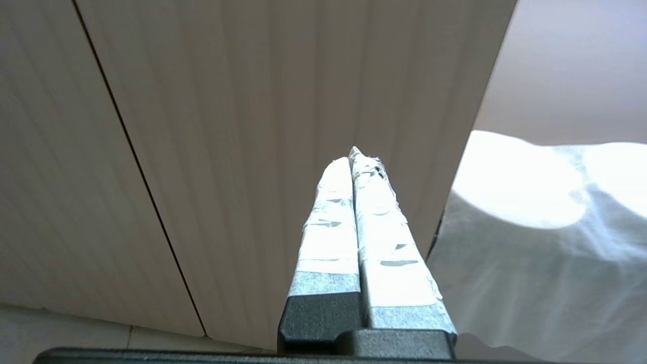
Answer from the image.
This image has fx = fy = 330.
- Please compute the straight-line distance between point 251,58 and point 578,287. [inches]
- roughly 22.6in
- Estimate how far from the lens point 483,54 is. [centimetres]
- roughly 31.0cm
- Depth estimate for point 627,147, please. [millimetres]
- roughly 610mm
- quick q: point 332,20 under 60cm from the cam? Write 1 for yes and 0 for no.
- 1
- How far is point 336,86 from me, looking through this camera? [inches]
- roughly 13.8in
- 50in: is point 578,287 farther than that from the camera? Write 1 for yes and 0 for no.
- 0
